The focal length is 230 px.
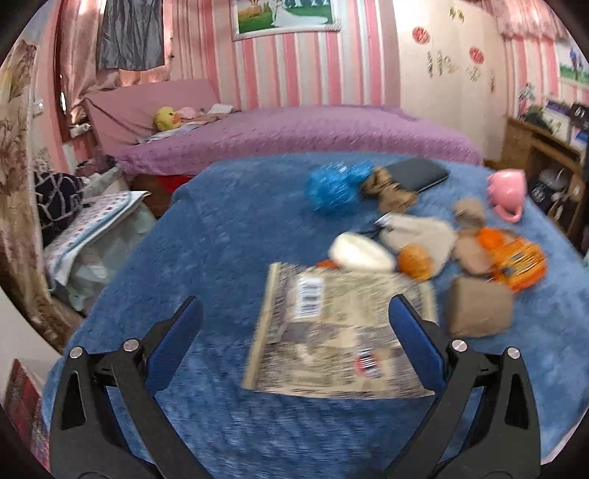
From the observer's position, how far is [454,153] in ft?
2.761

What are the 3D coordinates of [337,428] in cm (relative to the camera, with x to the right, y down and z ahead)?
(2.5, 11.5, 9.6)

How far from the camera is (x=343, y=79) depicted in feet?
7.486

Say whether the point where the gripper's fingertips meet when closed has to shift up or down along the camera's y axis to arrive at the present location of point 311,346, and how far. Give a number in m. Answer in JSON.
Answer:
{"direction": "down", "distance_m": 0.036}

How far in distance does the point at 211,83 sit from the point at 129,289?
10.402 ft

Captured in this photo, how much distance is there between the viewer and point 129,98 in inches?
45.26

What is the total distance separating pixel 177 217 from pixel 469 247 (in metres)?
0.388

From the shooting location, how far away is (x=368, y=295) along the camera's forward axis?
0.496ft

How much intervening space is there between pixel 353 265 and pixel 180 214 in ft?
0.842

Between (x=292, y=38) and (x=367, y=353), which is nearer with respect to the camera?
(x=367, y=353)

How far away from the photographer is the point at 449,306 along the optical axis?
0.145m

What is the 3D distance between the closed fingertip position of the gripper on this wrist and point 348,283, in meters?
0.049

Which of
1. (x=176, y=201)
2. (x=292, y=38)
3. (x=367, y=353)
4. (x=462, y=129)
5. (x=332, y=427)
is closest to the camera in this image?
(x=332, y=427)

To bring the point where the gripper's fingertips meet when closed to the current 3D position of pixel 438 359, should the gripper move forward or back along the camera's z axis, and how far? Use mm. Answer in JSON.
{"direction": "back", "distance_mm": 72}

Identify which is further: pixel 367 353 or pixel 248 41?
pixel 248 41

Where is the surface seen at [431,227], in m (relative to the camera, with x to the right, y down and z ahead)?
(0.148, -0.008, 0.214)

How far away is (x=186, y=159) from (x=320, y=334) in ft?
3.740

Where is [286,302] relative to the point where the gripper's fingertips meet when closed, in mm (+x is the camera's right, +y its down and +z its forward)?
(-5, 13, 24)

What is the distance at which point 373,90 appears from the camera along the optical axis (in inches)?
90.62

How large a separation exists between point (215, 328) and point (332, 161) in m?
0.360

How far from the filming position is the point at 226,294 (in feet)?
0.627

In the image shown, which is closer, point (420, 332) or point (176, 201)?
point (420, 332)

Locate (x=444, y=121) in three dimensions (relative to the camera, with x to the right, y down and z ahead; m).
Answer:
(1.634, -1.232, 1.857)

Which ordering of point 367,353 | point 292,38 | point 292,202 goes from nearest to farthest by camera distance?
1. point 367,353
2. point 292,202
3. point 292,38

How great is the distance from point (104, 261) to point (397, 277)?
2.091 feet

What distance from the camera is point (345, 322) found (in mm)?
139

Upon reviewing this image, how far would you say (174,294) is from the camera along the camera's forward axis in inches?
7.28
